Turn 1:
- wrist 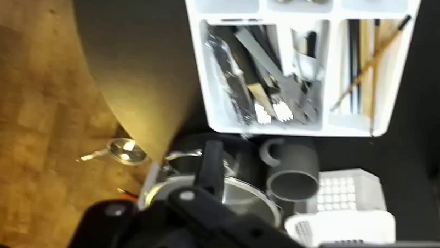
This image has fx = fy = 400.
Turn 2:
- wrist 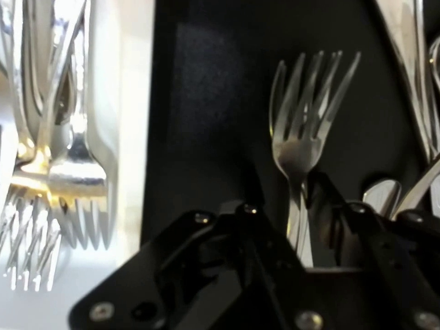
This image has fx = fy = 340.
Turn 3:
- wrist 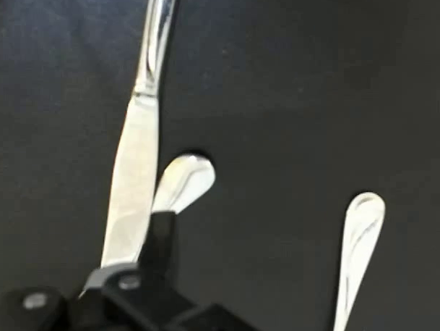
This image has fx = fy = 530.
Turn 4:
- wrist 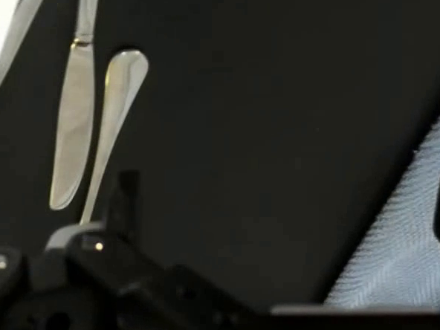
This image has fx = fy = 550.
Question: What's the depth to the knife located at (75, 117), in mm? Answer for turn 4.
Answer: 289

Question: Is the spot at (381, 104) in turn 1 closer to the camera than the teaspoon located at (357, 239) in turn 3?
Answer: no

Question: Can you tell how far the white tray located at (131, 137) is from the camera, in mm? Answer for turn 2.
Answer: 146

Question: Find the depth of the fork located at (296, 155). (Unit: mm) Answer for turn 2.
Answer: 158

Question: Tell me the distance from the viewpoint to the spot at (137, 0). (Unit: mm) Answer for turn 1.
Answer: 575

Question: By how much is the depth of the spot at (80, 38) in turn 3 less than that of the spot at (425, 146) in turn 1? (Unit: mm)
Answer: 471

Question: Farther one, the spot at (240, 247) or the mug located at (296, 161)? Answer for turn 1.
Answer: mug located at (296, 161)

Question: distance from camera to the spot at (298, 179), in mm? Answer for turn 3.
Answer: 236

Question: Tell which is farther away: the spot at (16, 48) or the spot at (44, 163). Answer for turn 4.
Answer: spot at (44, 163)

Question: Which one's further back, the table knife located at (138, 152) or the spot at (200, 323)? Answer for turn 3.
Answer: table knife located at (138, 152)

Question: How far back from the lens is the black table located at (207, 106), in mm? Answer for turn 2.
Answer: 153

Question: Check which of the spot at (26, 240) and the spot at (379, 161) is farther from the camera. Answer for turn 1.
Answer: spot at (26, 240)

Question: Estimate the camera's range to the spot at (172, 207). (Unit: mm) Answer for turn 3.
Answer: 239

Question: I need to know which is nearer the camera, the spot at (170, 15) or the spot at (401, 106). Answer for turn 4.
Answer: spot at (170, 15)

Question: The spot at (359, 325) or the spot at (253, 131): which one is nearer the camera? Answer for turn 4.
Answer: spot at (359, 325)

